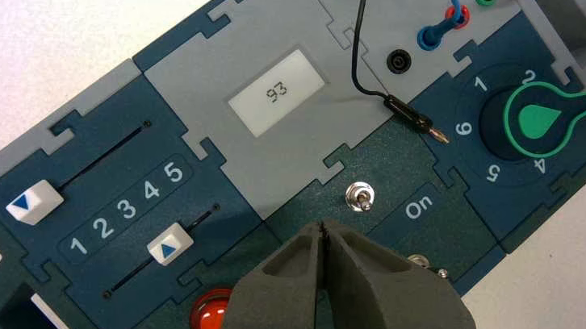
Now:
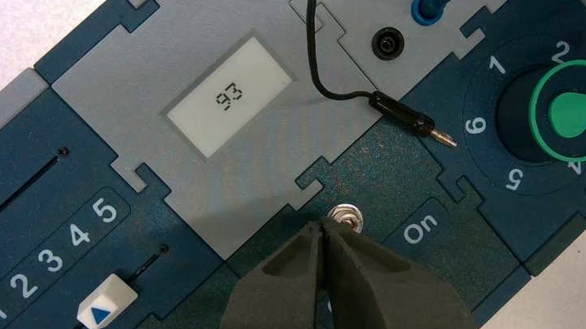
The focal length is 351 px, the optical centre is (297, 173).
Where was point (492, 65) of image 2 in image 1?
[477, 84]
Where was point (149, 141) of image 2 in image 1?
[213, 121]
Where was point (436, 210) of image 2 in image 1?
[431, 193]
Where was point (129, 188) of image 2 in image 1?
[194, 156]
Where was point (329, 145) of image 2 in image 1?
[351, 135]
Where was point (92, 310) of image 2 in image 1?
[162, 245]
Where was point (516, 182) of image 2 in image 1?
[494, 175]
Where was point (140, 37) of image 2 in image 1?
[214, 42]
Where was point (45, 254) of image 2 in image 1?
[123, 203]
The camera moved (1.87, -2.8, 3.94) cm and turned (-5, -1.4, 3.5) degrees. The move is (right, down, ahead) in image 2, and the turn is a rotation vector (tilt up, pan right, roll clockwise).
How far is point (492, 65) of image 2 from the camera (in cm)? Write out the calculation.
Same point in image 1: (477, 84)
Lens distortion: small
With the camera's turn undone = (477, 84) rotated by (5, 1.4, -3.5) degrees = (486, 37)
Disparity in y = 37 - 65 = -28 px
Pixels from centre = 37 - 173 = -136 px
Depth = (focal length · move down - pixels from centre · move ahead) / disparity = (351 · (-2.8) - (-136) · 3.94) / (-28) = (-982.8 - (-535.84)) / (-28) = -446.96 / (-28) = 16.0 cm
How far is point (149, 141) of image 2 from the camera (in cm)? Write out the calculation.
Same point in image 1: (213, 121)
Lens distortion: small
With the camera's turn undone = (213, 121) rotated by (5, 1.4, -3.5) degrees = (217, 95)
Disparity in x = 217 - 149 = 68 px
Pixels from centre = 217 - 297 = -80 px
Depth = (focal length · move right - pixels from centre · move ahead) / disparity = (351 · 1.87 - (-80) · 3.94) / 68 = (656.37 - (-315.2)) / 68 = 971.57 / 68 = 14.3 cm
